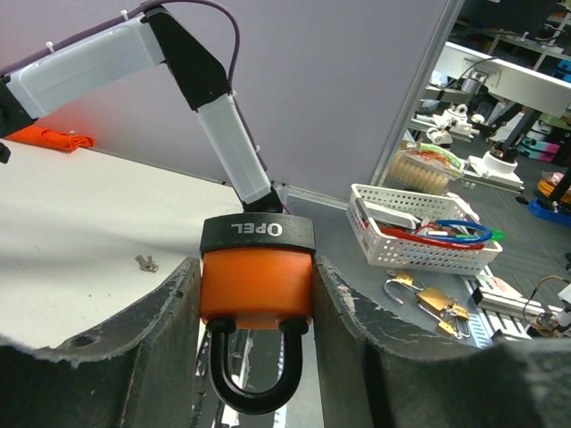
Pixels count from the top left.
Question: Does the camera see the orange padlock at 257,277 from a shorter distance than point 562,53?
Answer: yes

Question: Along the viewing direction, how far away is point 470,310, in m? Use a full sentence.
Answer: Point 470,310 sits 0.776 m from the camera.

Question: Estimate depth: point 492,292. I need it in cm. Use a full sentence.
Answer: Point 492,292 appears at a camera distance of 81.3 cm.

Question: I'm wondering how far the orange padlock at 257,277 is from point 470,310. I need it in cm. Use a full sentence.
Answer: distance from point 470,310 to the orange padlock at 257,277 is roughly 75.9 cm

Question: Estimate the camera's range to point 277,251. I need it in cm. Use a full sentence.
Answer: Point 277,251 sits 14.3 cm from the camera.

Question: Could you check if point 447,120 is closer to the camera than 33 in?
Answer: no

